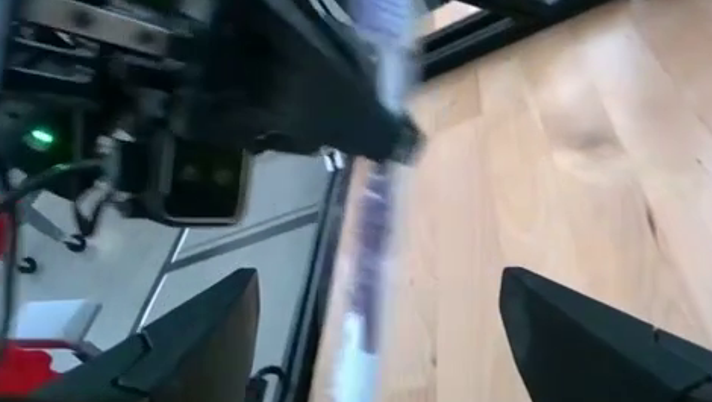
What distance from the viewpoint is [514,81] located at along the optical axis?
47.1 centimetres

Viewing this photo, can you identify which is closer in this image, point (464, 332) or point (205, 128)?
point (205, 128)

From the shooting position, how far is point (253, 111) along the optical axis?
0.17 m

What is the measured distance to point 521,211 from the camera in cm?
35.1

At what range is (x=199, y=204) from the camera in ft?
0.61

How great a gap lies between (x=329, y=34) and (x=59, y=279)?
11.441 ft

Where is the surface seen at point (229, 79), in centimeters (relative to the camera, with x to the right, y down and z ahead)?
(-4.3, -4.1, 16.6)

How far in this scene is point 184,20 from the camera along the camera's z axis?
162 millimetres

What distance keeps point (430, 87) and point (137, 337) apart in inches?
20.10

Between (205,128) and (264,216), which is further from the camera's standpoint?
(264,216)

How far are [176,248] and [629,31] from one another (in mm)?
2435

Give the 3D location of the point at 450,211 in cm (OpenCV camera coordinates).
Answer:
(7.4, 0.8, 38.9)

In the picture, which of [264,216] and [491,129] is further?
[264,216]

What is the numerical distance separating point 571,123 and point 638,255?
0.14m

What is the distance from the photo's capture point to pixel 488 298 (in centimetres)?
31.5

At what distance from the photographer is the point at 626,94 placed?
14.95 inches

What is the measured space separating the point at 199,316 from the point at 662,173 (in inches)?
12.72

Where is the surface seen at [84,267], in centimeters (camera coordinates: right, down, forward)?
(-168.6, 41.3, 297.3)

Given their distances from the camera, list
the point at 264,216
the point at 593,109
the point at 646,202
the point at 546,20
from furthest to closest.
the point at 264,216
the point at 546,20
the point at 593,109
the point at 646,202

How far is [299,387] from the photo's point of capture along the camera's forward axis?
34.2cm

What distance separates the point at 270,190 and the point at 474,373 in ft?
7.24

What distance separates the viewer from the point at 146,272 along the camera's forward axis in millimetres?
2507

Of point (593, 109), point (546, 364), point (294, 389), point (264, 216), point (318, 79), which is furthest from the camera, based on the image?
point (264, 216)
